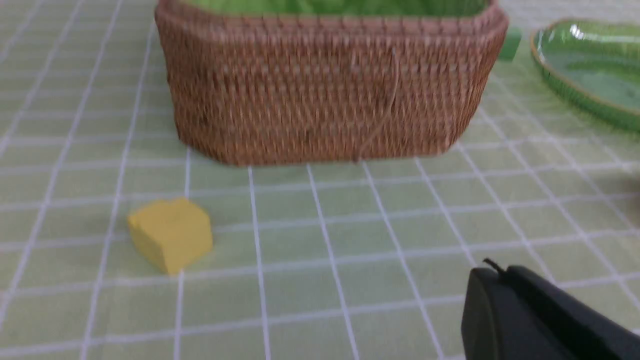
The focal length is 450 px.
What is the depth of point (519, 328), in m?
0.083
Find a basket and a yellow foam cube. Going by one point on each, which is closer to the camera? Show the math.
Basket: pixel (303, 89), depth ≈ 32.5 cm
Yellow foam cube: pixel (170, 225), depth ≈ 26.7 cm
Comparison: 26.7 < 32.5
Closer: yellow foam cube
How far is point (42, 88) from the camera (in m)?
0.432
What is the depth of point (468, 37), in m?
0.318
